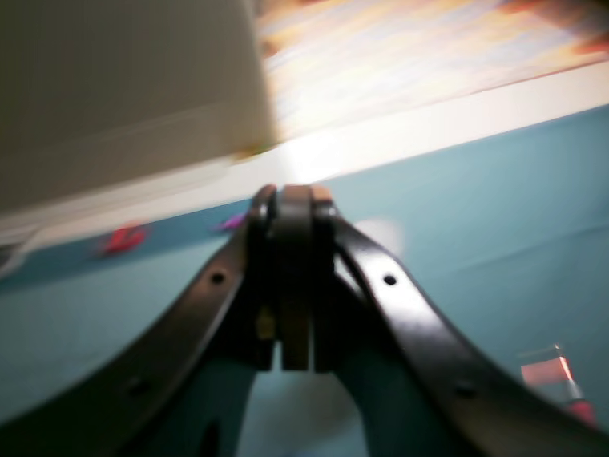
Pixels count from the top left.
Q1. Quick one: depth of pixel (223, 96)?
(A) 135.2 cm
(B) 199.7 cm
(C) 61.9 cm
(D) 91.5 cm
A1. C

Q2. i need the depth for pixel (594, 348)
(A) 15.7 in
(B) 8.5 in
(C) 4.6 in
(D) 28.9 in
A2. A

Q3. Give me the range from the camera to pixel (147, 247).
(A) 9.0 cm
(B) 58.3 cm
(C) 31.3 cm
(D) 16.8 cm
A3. B

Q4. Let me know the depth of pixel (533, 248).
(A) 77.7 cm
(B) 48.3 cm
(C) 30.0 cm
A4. B

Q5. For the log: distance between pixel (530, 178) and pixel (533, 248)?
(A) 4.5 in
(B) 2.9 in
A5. A

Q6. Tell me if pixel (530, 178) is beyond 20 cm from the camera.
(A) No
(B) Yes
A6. B

